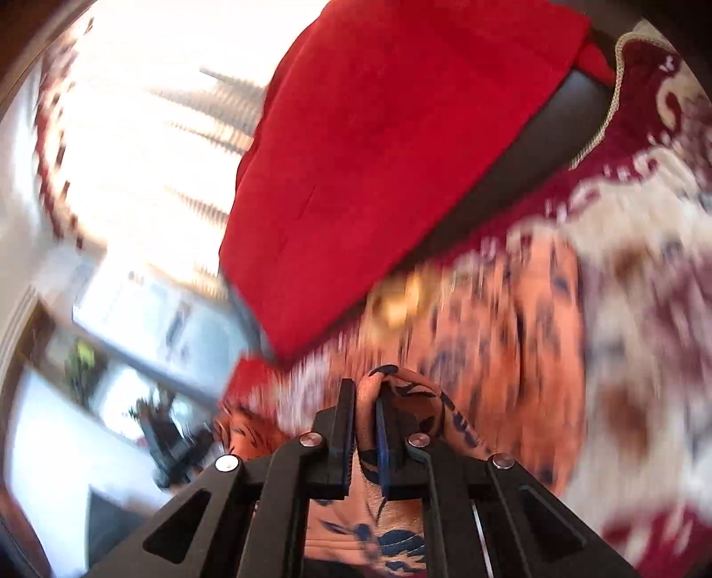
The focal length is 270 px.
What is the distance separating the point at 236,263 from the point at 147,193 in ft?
2.030

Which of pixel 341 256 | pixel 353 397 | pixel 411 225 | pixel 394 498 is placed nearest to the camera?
pixel 394 498

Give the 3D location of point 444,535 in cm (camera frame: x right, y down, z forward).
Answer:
(1.8, 4.9, 4.3)

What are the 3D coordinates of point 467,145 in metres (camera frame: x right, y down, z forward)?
(0.153, -0.243, 0.329)

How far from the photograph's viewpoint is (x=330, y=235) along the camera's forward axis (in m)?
0.578

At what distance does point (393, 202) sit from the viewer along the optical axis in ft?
1.481

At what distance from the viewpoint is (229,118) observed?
0.656m

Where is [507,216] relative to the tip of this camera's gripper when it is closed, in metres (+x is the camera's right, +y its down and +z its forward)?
(0.197, -0.166, 0.194)

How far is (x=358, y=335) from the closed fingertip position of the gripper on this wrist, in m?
0.358

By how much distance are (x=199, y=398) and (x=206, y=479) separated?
1.570 m

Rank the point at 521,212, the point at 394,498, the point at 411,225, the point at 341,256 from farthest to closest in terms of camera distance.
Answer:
1. the point at 341,256
2. the point at 411,225
3. the point at 521,212
4. the point at 394,498

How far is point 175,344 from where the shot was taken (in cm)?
126.8

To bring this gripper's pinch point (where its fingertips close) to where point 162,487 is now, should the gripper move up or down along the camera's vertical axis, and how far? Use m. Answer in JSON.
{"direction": "down", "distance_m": 0.223}

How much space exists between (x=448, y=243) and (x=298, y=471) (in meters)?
0.429

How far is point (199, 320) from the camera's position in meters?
1.348

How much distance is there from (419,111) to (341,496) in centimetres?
46.1

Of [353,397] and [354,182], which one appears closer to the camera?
[353,397]

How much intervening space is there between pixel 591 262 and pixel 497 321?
4.30 inches

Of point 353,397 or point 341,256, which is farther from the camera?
point 341,256

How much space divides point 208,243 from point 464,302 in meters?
1.187

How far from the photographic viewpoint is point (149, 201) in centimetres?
88.6

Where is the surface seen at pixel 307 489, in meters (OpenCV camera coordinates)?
(-0.016, 0.050, 0.065)

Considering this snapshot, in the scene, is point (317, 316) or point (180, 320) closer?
point (317, 316)

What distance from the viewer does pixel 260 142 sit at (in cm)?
57.6

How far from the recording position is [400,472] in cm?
6.8

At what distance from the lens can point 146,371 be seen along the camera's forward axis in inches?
45.73

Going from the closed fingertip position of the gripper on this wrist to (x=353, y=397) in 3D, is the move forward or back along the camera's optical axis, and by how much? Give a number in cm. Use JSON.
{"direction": "back", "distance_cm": 2.7}
